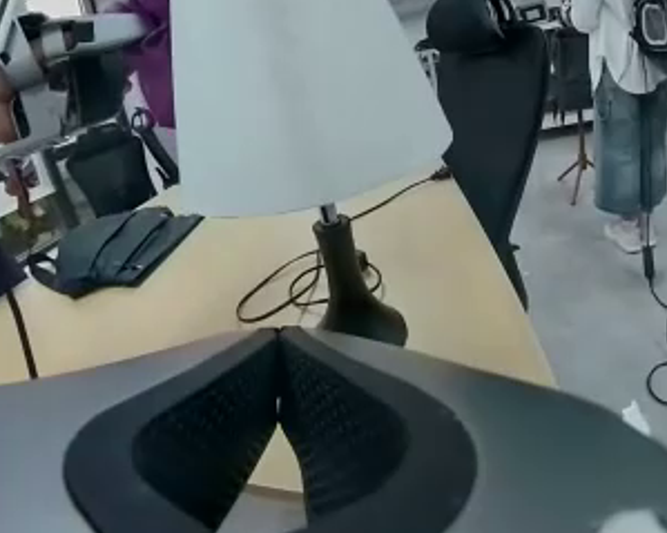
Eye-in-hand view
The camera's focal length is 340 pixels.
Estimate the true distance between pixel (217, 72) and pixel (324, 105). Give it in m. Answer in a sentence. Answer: The real-world distance between pixel (217, 72) and pixel (324, 105) is approximately 0.064m.
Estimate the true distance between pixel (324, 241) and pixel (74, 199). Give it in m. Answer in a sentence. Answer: The real-world distance between pixel (324, 241) and pixel (74, 199) is approximately 2.709m.
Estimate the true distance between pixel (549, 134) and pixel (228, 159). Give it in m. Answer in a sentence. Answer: The real-world distance between pixel (549, 134) and pixel (228, 159) is approximately 3.500m.
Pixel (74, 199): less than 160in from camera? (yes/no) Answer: yes
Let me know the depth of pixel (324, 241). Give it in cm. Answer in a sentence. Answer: Measured from the camera, pixel (324, 241) is 29.6cm away.
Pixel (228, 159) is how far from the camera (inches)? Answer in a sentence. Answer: The camera is separated from pixel (228, 159) by 6.6in.
